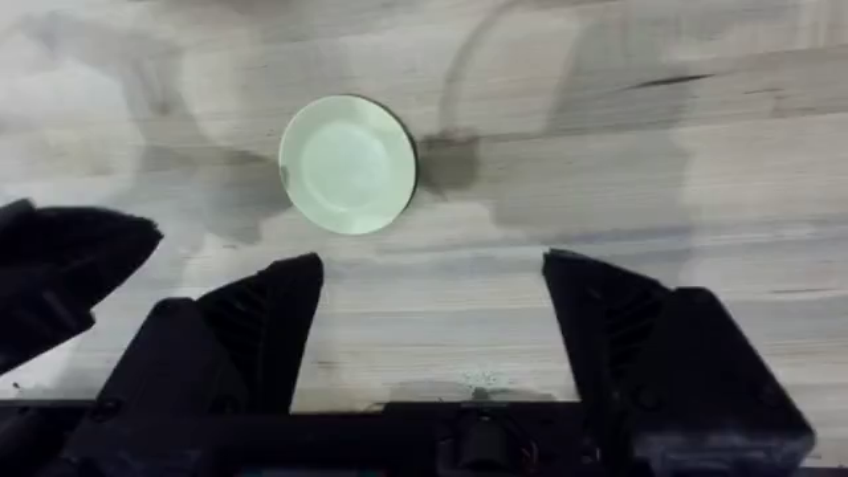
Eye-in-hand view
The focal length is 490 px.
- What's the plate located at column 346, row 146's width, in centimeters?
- About 11.6 centimeters, judging by the image.
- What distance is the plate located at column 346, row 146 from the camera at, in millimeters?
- Maybe 393 millimeters.
